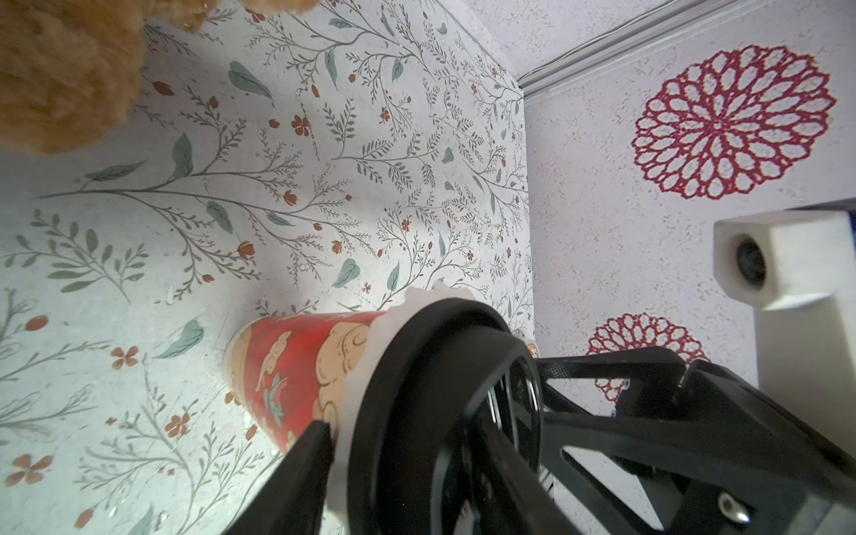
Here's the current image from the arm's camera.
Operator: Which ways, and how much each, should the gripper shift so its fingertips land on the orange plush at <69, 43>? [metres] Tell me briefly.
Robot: Should be 0.125 m left, 0.107 m up and 0.071 m forward.
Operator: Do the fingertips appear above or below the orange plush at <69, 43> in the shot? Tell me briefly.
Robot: The fingertips appear below the orange plush at <69, 43> in the shot.
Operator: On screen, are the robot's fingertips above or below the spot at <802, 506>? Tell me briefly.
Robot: The robot's fingertips appear above the spot at <802, 506> in the image.
